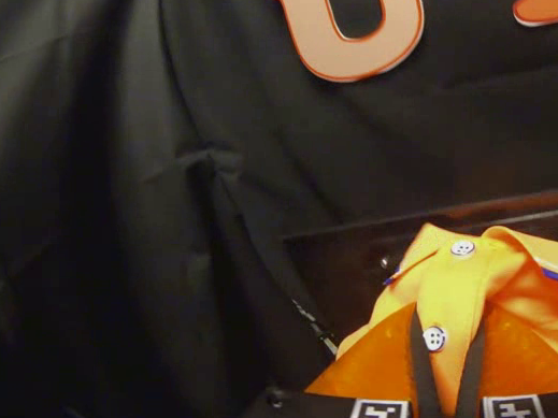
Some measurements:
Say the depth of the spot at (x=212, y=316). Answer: Roughly 0.762m
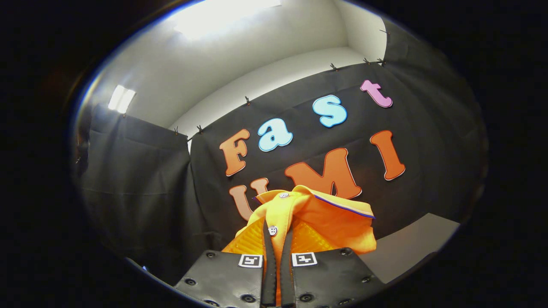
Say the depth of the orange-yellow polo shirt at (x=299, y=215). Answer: Roughly 0.136m
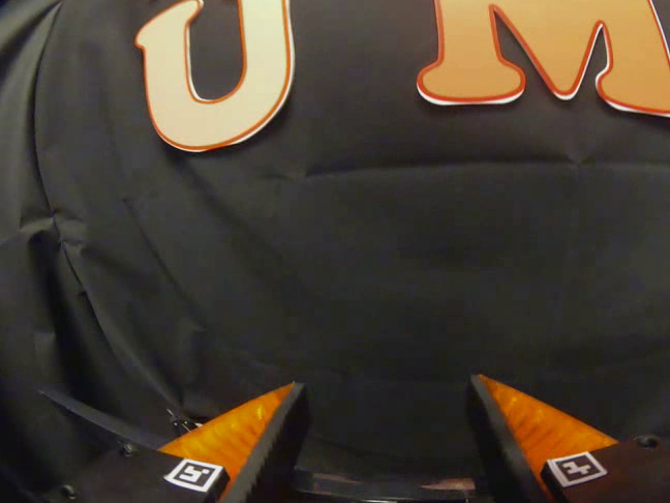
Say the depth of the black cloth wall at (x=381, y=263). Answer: Roughly 0.406m
